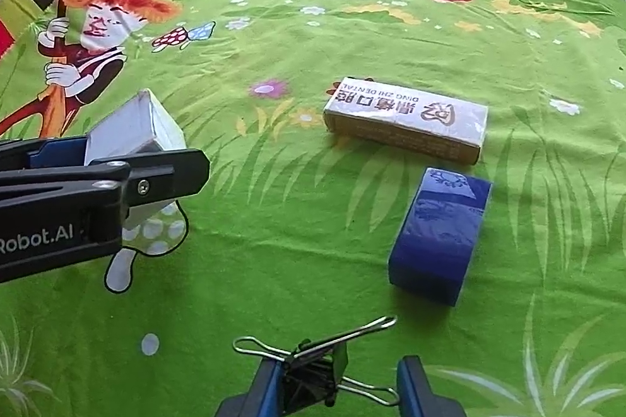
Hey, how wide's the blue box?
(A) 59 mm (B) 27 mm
(B)
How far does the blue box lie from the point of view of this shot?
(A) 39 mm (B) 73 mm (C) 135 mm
(C)
